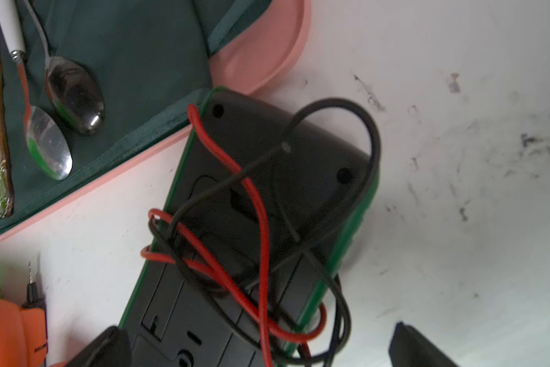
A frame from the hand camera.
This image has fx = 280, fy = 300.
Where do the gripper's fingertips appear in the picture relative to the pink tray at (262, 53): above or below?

In the picture, the gripper's fingertips are below the pink tray at (262, 53).

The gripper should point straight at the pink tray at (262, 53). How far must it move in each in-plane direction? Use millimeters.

1 millimetre to the right, 78 millimetres up.

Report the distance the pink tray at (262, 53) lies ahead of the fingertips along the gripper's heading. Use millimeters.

~98 millimetres.

